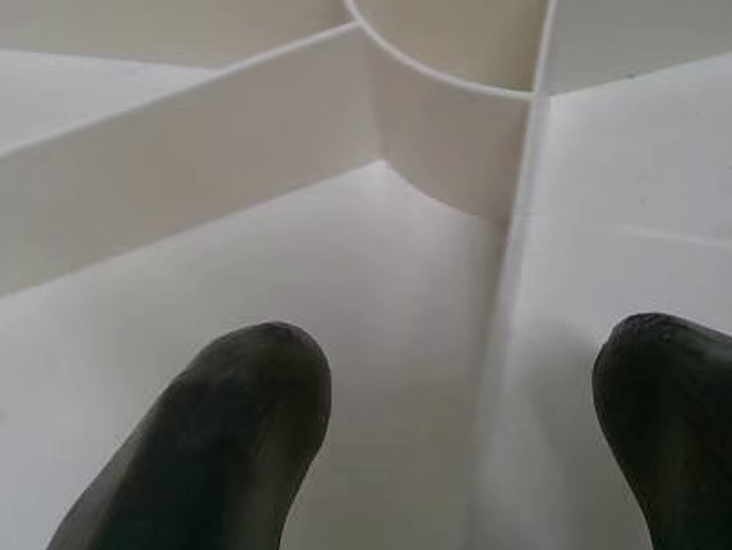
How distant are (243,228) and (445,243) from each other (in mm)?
44

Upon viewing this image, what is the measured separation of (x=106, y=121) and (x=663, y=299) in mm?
105

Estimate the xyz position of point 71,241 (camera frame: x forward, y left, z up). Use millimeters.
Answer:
(159, 62, 7)

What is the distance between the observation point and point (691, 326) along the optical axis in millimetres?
86

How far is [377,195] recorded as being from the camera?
0.529ft

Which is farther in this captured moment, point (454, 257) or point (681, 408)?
point (454, 257)

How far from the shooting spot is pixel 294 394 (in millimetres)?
85

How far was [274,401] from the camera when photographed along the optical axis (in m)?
0.079

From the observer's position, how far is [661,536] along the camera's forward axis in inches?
3.21

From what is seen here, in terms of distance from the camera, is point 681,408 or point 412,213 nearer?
point 681,408

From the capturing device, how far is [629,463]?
0.295 feet

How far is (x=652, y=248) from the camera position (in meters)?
0.132

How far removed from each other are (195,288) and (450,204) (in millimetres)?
57

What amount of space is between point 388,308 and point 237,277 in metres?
0.033

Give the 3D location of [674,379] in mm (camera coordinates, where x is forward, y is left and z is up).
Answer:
(78, -34, -11)

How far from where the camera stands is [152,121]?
0.141 metres

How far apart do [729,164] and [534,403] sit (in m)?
0.064

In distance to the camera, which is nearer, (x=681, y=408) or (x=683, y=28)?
(x=681, y=408)

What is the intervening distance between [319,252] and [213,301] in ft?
0.079

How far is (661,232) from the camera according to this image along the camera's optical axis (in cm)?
13.4

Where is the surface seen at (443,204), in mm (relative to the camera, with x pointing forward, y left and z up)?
(159, -17, 15)
